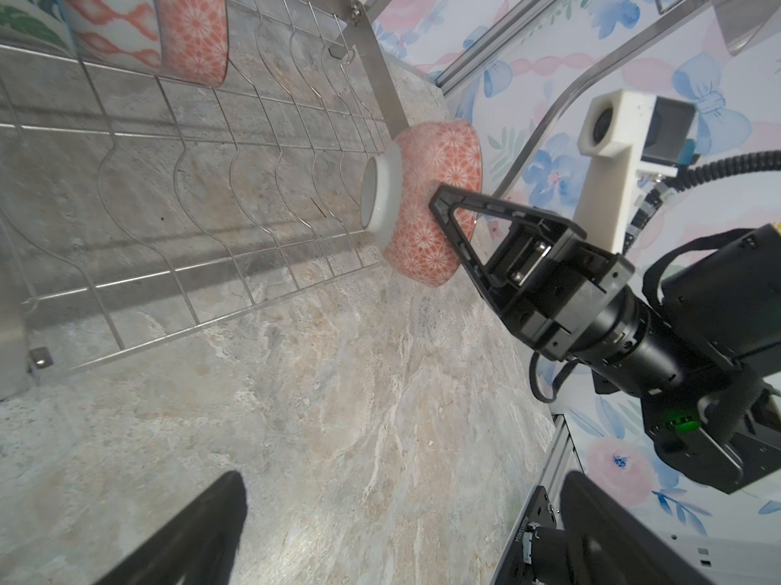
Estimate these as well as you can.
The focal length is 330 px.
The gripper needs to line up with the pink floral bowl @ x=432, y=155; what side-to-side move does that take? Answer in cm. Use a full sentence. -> In the left-right direction, the pink floral bowl @ x=432, y=155 is displaced from the claw by 1.8cm to the right.
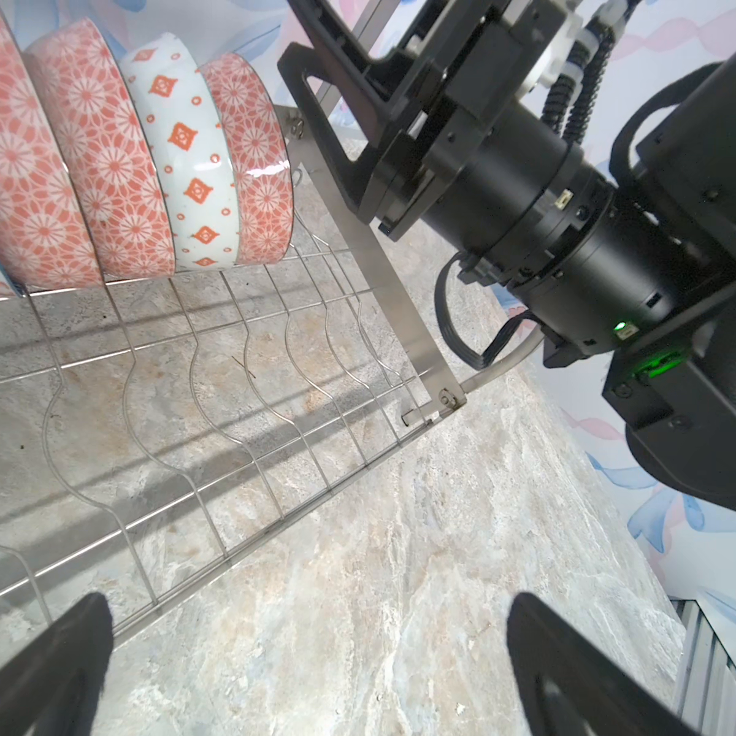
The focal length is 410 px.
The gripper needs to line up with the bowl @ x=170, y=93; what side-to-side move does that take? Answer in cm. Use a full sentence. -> In the left-right direction, the bowl @ x=170, y=93 is displaced from the claw by 6.5cm to the left.
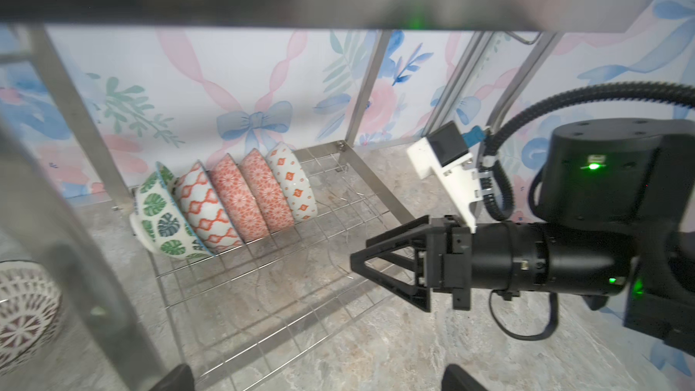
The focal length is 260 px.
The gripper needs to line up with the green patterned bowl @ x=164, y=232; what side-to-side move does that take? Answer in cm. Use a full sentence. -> In the left-right direction, the green patterned bowl @ x=164, y=232 is displaced from the claw by 16.1cm to the left.
